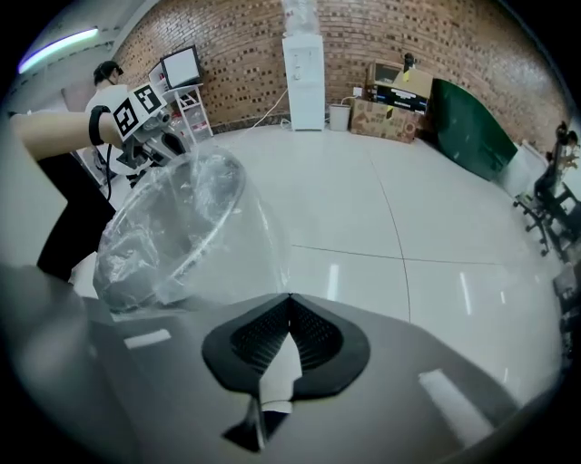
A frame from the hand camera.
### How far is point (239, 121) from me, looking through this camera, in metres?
Approximately 1.469 m.

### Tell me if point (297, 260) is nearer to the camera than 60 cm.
Yes.

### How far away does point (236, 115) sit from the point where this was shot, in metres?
Somewhere near 1.410 m.

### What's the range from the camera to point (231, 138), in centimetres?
130.7 cm.

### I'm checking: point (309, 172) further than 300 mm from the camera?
Yes.

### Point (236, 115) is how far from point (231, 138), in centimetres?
About 46.1 cm, straight-line.

